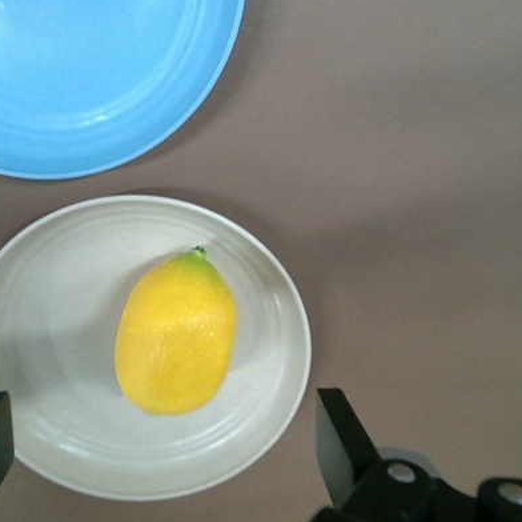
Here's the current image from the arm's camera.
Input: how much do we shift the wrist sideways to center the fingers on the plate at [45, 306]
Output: 7.6 centimetres to the left
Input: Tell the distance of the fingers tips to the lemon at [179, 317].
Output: 8.6 centimetres
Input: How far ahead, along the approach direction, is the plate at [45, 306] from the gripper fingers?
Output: 13.3 centimetres
